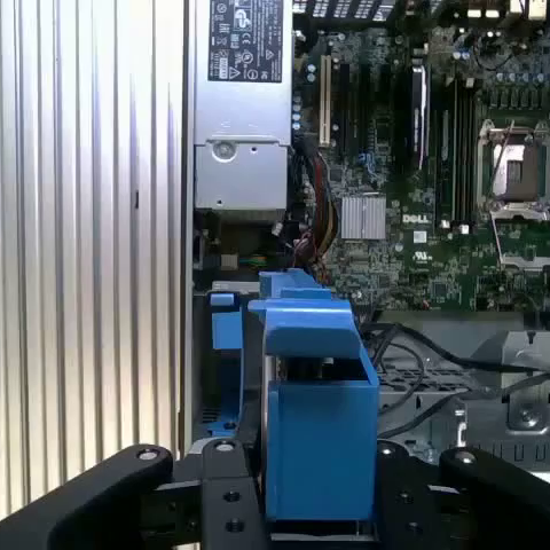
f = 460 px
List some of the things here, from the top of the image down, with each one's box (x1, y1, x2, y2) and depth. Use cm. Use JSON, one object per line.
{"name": "ribbed silver metal panel", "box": [340, 196, 386, 239], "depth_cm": 45.2}
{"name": "black cable", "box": [372, 324, 401, 367], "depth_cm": 46.9}

